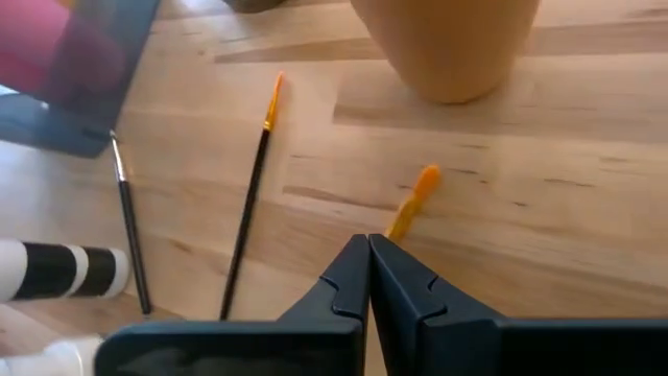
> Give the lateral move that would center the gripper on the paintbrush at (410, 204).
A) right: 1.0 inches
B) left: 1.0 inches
A
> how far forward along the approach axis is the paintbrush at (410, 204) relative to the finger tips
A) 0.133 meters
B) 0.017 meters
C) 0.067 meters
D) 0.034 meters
C
